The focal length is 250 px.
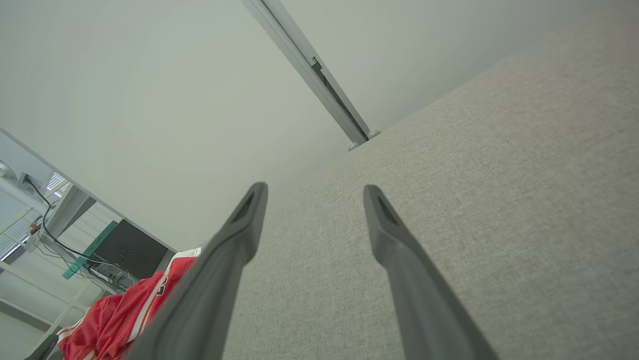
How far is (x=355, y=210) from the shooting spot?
291mm

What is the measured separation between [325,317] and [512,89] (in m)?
0.32

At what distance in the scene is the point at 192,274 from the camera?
6.5 centimetres

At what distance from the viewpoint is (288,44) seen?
1.949 feet

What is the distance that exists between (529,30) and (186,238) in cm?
133.9

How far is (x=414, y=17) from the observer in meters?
0.53

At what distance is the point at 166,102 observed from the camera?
708mm

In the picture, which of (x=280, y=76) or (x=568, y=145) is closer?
(x=568, y=145)

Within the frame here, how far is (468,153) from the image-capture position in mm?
244

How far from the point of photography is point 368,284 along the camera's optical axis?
211 millimetres

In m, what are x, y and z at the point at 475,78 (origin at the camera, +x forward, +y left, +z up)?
(0.354, -0.232, 0.145)

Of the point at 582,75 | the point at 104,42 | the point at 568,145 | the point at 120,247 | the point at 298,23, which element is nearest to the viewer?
the point at 568,145

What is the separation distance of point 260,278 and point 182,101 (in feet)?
2.00

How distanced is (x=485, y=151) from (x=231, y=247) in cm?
25.0

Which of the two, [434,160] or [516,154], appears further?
[434,160]

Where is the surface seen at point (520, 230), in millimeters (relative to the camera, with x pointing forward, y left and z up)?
(165, -141, -37)

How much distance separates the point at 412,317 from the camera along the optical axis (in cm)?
6.1

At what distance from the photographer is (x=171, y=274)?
0.47 meters

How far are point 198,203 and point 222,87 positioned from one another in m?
0.48

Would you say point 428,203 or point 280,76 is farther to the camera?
point 280,76

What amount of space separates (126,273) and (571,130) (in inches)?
100.71

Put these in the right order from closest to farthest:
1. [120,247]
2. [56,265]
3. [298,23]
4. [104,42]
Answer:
[298,23], [104,42], [120,247], [56,265]

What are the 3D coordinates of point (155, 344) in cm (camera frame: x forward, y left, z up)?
(5.0, 3.4, -3.6)
